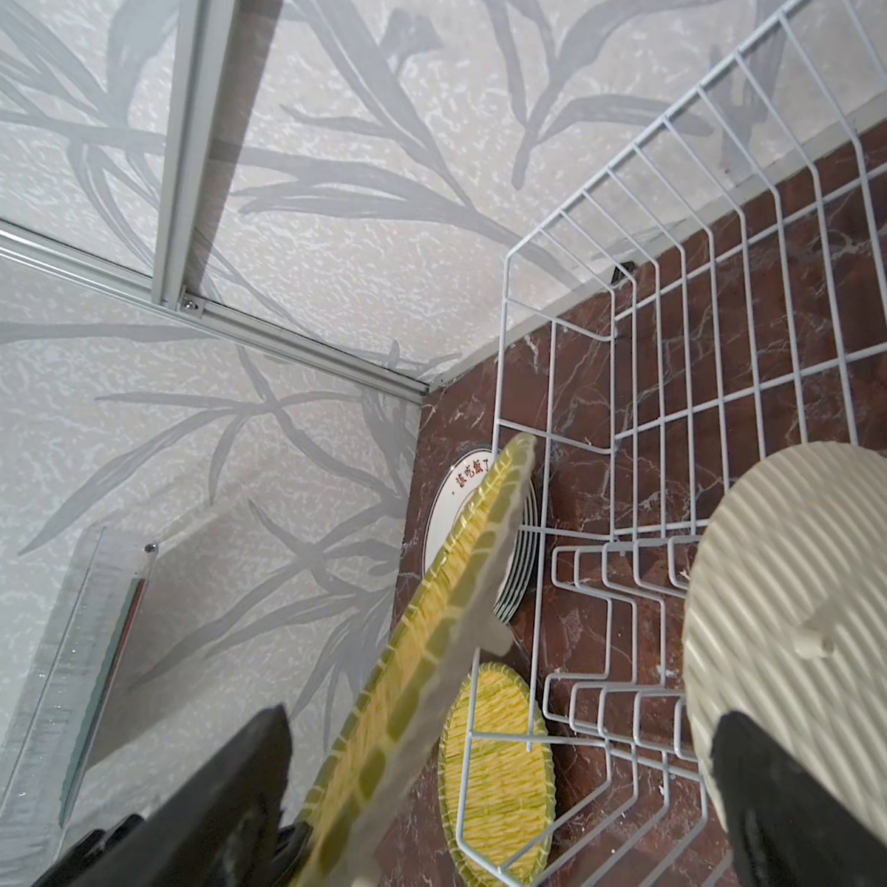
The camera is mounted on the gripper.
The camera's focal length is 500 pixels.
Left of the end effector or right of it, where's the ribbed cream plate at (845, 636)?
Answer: I'm going with right.
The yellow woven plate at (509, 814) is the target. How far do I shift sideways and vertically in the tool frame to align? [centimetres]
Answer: To center the yellow woven plate at (509, 814) on the tool axis, the gripper moves 1.0 centimeters right and 38.4 centimeters down.
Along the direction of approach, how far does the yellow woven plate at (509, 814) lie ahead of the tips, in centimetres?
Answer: 19.9 centimeters or so.
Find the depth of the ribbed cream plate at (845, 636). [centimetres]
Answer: That's 17.8 centimeters.
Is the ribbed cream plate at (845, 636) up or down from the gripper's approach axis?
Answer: For pointing at the ribbed cream plate at (845, 636), the required vertical shift in gripper coordinates is down.
